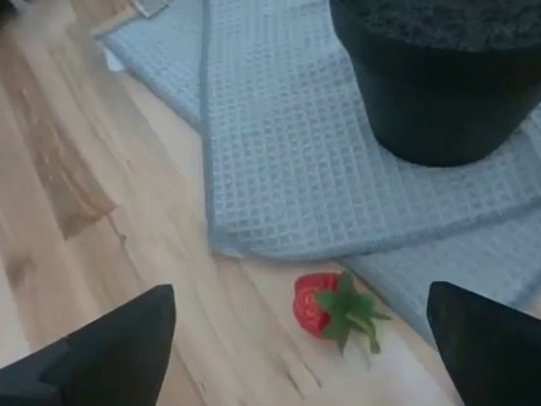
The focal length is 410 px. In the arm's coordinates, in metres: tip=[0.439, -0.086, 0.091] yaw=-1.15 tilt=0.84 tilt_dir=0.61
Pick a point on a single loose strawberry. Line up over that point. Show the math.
Single loose strawberry: pixel (329, 305)
Spot straight below the gripper: (328, 358)
Offset right in the picture ≈ 0.004 m
Offset up in the picture ≈ 0.018 m
Picture right, in the arm's axes = (cos(yaw), sin(yaw)) = (cos(-1.15), sin(-1.15)) = (0.408, -0.913)
Picture up, in the arm's axes = (-sin(yaw), cos(yaw)) = (0.913, 0.408)
Move = offset right × picture right + offset up × picture up = 0.004 × (0.408, -0.913) + 0.018 × (0.913, 0.408) = (0.018, 0.004) m
New position = tip + move = (0.439, -0.086) + (0.018, 0.004) = (0.457, -0.082) m
Length of the move = √(0.018² + 0.004²) = 0.018 m
Lined up before moving (within 0.02 m)? 0.018 < 0.02, so yes
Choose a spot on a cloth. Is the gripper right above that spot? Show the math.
Cloth: pixel (363, 163)
Spot straight below the gripper: (328, 358)
Offset right in the picture ≈ 0.027 m
Offset up in the picture ≈ 0.106 m
Picture right, in the arm's axes = (cos(yaw), sin(yaw)) = (cos(-1.15), sin(-1.15)) = (0.408, -0.913)
Picture up, in the arm's axes = (-sin(yaw), cos(yaw)) = (0.913, 0.408)
Move = offset right × picture right + offset up × picture up = 0.027 × (0.408, -0.913) + 0.106 × (0.913, 0.408) = (0.108, 0.019) m
New position = tip + move = (0.439, -0.086) + (0.108, 0.019) = (0.547, -0.067) m
Length of the move = √(0.108² + 0.019²) = 0.110 m
Lined up (within 0.02 m)? 0.110 ≥ 0.02, so no
